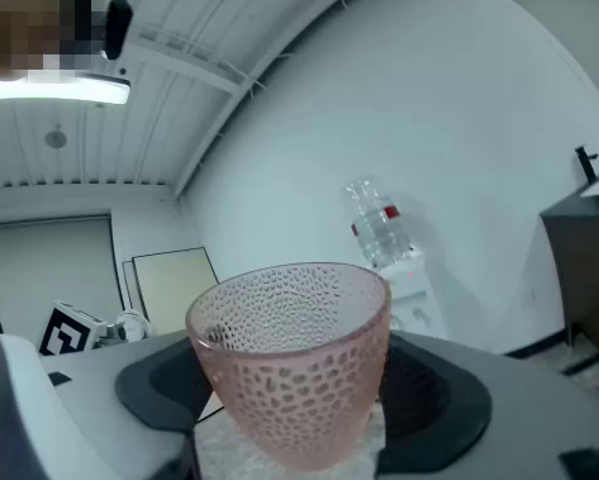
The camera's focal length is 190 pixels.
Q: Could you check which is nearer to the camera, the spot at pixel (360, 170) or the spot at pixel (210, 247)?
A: The spot at pixel (360, 170)
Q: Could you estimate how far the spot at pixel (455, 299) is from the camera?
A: Approximately 88 centimetres
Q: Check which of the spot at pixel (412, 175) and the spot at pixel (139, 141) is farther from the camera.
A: The spot at pixel (139, 141)
